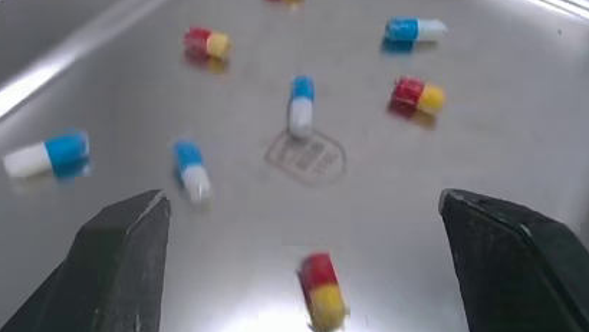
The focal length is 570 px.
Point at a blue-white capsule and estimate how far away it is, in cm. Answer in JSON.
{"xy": [55, 154], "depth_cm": 15.7}
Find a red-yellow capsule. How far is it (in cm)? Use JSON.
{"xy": [326, 308], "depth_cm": 13.6}
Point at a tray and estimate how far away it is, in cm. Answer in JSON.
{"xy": [576, 63], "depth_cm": 20.4}
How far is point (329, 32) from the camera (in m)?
0.211
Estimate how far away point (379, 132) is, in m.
0.181
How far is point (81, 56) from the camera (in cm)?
19.5
